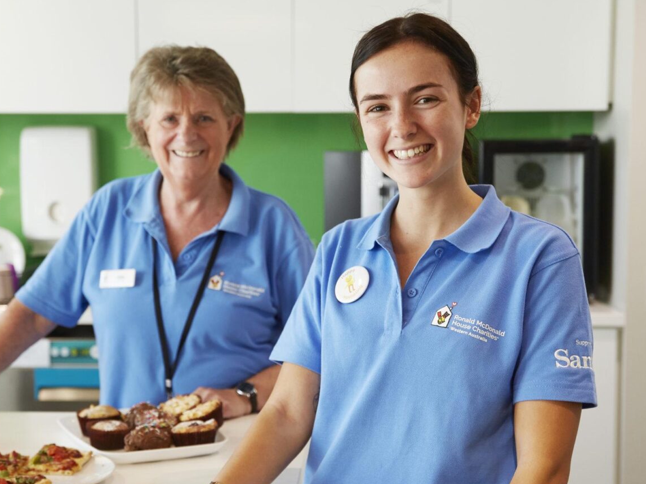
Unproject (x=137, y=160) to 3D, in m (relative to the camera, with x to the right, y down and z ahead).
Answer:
(-0.76, -0.33, 3.66)

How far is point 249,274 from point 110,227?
0.34 meters

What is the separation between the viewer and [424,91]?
1244 mm

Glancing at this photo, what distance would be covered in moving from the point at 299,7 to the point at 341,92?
1.10 ft

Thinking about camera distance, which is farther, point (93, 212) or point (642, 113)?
point (642, 113)

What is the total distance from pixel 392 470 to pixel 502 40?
2.30 metres

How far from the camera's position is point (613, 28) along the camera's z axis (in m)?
3.15

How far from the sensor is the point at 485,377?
118 cm

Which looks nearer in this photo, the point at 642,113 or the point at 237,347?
the point at 237,347

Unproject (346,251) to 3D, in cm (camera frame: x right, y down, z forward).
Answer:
(4, 1, 135)

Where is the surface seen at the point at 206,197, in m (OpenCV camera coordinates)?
(-0.26, -0.10, 1.98)

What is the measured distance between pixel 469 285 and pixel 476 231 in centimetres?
8

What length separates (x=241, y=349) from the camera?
1856mm

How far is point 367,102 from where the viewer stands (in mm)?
1271

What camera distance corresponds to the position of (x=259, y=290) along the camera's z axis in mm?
1872

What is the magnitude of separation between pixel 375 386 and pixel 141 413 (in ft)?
1.73

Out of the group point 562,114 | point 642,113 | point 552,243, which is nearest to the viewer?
point 552,243

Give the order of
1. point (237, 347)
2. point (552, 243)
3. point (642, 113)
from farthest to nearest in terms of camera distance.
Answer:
point (642, 113)
point (237, 347)
point (552, 243)

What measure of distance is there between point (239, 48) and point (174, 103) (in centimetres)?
141

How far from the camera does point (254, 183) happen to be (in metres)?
3.69

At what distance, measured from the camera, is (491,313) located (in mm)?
1194

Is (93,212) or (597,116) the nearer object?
(93,212)

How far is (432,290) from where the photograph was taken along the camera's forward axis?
1239 mm
